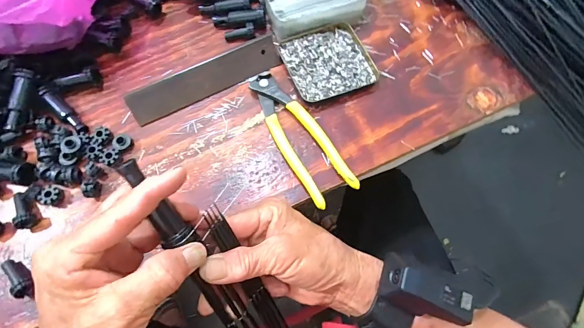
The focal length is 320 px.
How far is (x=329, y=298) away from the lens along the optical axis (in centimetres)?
25.2

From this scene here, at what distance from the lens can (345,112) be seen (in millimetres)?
357

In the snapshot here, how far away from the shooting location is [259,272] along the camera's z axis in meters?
0.228

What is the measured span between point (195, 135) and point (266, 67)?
0.378ft

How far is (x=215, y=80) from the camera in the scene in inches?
14.23

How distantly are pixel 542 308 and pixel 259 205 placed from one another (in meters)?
1.069

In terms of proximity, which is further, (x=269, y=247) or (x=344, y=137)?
(x=344, y=137)

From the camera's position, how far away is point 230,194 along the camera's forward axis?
1.059ft

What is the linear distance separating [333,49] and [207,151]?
19.3 cm

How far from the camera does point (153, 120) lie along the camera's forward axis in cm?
35.2

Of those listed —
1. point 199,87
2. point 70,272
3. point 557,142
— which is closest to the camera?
point 70,272

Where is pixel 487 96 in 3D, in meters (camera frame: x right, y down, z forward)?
(0.225, -0.077, 0.363)

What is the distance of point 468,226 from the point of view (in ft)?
3.509

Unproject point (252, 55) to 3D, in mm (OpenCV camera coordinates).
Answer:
(-46, -127, 369)

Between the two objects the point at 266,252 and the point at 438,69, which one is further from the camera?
the point at 438,69

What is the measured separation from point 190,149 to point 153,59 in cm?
13.3

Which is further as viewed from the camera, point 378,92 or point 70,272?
point 378,92

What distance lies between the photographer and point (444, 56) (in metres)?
0.383

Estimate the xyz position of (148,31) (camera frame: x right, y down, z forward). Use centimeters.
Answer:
(-18.2, -16.8, 39.9)

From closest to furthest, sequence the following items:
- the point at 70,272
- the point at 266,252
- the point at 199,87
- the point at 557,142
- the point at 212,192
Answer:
the point at 70,272, the point at 266,252, the point at 212,192, the point at 199,87, the point at 557,142

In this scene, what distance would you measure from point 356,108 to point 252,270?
21.6 cm

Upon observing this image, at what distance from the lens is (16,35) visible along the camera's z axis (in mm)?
315
